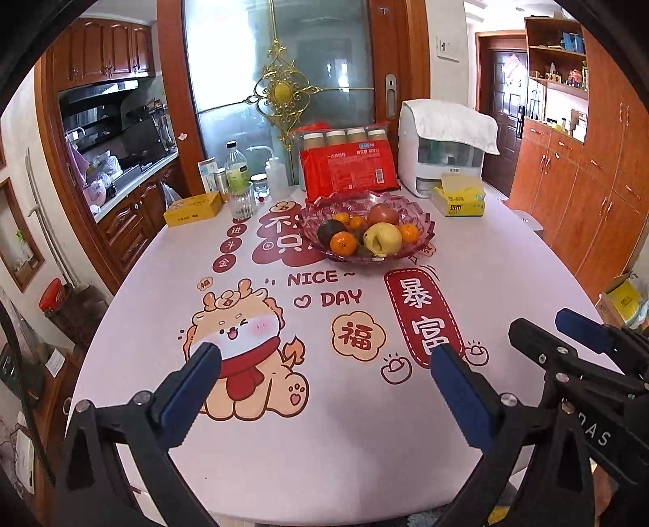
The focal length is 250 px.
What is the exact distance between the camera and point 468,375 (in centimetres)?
7.9

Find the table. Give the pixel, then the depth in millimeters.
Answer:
[507, 292], 391 millimeters

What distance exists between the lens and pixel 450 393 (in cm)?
8.5

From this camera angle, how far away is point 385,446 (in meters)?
0.238

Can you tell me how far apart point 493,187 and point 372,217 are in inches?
124.57

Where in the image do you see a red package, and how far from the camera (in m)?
[349, 172], 0.649 m

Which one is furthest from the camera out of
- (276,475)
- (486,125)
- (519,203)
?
(519,203)

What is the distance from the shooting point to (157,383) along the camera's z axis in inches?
12.00

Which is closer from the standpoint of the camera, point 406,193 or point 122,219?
point 406,193

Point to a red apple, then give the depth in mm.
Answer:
(382,213), 502 mm

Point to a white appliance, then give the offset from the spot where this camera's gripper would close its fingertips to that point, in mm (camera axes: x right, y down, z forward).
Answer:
(442, 150), offset (339, -387, 454)

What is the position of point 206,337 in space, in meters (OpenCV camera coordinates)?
(-0.194, 0.103, 0.373)

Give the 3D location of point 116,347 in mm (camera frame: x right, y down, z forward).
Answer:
(-410, 143, 352)

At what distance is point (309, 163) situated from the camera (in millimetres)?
619

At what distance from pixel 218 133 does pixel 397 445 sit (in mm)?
936

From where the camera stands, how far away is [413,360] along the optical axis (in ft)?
1.052

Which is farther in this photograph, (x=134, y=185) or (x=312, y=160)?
(x=134, y=185)

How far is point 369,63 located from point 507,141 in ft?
9.090

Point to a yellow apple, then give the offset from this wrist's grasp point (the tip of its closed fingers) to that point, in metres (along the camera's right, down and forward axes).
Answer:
(382, 238), offset (0.104, -0.098, 0.291)

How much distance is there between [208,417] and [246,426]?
0.057 m

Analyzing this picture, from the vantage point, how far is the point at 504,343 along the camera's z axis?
0.315m

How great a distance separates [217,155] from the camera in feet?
2.454

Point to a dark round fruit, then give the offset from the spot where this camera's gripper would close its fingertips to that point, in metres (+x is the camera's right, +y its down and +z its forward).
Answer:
[329, 230], offset (0.013, -0.115, 0.317)
